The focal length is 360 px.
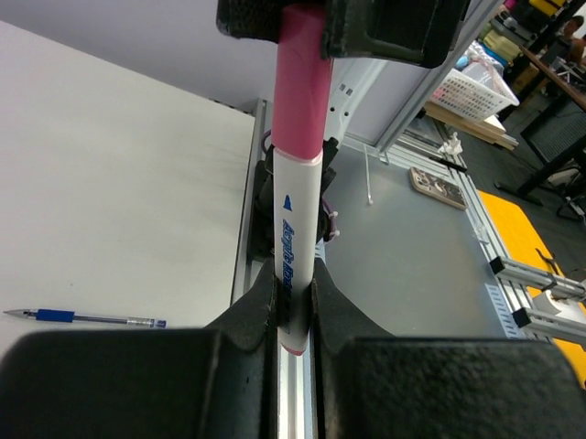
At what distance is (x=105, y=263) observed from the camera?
38.7 centimetres

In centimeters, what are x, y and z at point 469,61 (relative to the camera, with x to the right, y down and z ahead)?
(44.6, -41.6, 92.7)

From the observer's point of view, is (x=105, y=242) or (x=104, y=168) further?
(x=104, y=168)

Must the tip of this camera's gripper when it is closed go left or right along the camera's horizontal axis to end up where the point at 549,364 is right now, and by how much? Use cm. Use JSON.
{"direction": "right", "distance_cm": 2.4}

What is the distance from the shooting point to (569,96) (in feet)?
9.421

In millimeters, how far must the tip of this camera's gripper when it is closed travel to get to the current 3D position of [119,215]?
357

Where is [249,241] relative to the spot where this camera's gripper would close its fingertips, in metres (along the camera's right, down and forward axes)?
(-0.065, 0.010, 0.339)

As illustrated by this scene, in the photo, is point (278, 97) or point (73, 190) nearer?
point (278, 97)

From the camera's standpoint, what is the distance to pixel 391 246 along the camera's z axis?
2.039ft

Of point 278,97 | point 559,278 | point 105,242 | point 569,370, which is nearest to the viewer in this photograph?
point 569,370

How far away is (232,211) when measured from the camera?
20.31 inches

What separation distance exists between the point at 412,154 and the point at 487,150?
345.7 centimetres

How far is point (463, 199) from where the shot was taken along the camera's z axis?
2.702ft

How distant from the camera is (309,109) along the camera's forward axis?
0.077m

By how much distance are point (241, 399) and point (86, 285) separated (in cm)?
37.5

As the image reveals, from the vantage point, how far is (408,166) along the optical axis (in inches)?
32.89

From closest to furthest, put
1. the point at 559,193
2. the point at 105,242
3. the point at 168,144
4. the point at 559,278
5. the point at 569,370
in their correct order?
1. the point at 569,370
2. the point at 105,242
3. the point at 168,144
4. the point at 559,278
5. the point at 559,193

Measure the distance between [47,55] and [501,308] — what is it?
2.860 ft

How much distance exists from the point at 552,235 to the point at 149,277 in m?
3.671

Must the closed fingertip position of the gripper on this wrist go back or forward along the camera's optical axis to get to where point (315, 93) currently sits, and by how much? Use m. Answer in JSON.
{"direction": "back", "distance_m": 0.075}

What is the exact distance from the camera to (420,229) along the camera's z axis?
693 millimetres

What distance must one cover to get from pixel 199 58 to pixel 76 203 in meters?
0.393

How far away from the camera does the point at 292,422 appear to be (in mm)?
368

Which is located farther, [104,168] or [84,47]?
[84,47]

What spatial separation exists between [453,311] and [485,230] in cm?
30.1

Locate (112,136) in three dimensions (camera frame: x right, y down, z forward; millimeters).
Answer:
(-265, -120, 508)

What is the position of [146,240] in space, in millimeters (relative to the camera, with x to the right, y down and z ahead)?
(-181, 24, 427)
